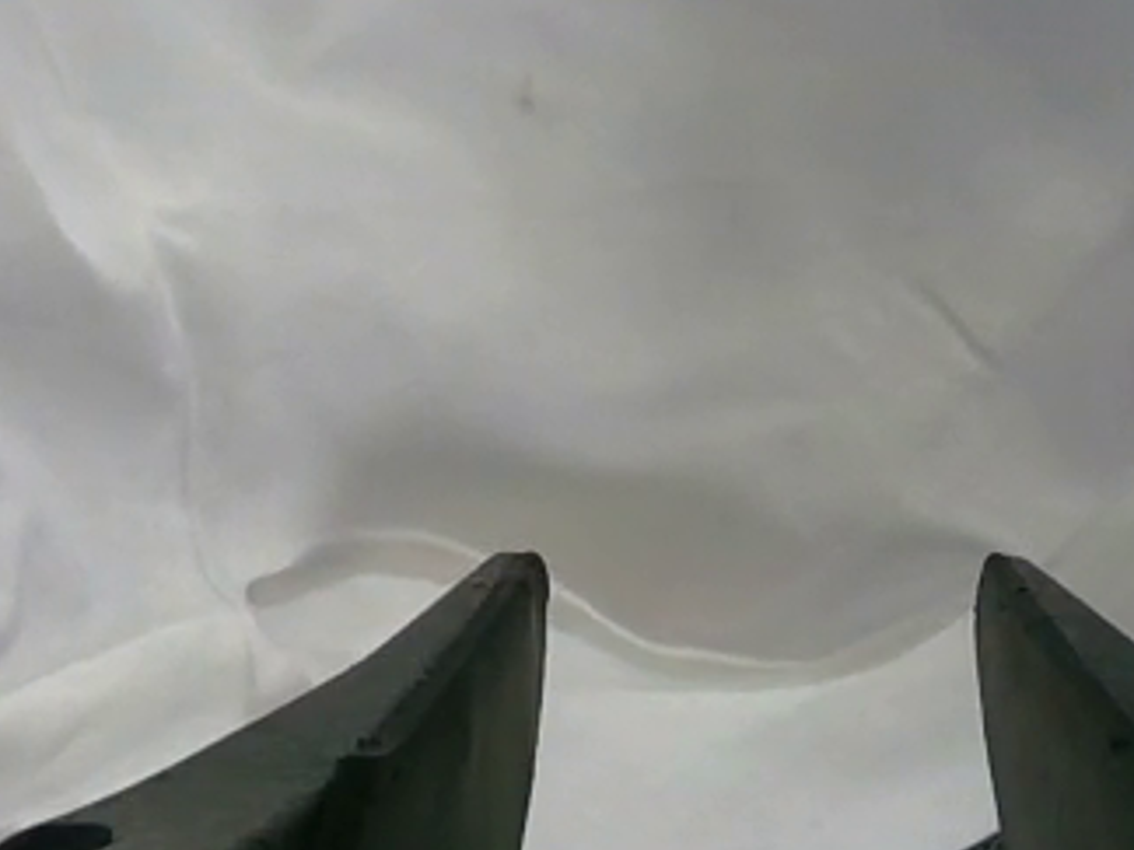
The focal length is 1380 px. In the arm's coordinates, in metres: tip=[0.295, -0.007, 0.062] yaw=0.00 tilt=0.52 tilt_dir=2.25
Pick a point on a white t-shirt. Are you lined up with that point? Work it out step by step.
White t-shirt: at (435, 61)
Spot straight below the gripper: (869, 415)
Gap right in the image ≈ -0.059 m
Gap up in the image ≈ 0.045 m
Image right, in the arm's axes = (cos(yaw), sin(yaw)) = (cos(0.00), sin(0.00)) = (1.000, 0.000)
Image up, in the arm's axes = (-sin(yaw), cos(yaw)) = (0.000, 1.000)
Move = gap right × image right + gap up × image up = -0.059 × (1.000, 0.000) + 0.045 × (0.000, 1.000) = (-0.059, 0.045) m
New position = tip + move = (0.295, -0.007) + (-0.059, 0.045) = (0.236, 0.038) m
Distance to move = √((-0.059)² + 0.045²) = 0.074 m
Lined up (within 0.02 m)? 0.074 ≥ 0.02, so no
